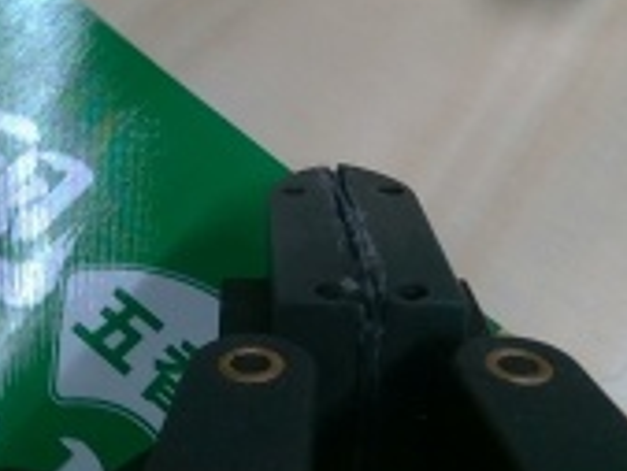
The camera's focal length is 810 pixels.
Q1. Which object has the greater depth, the point at [179, 235] or the point at [413, 317]?
A1. the point at [179, 235]

Q2. Not the pixel distance, the real one: how far is the point at [179, 235] from the point at [480, 42]? Round it.
A2. 6 cm

Q3. Camera-to-point at [480, 42] range? Round it.
A3. 14 cm

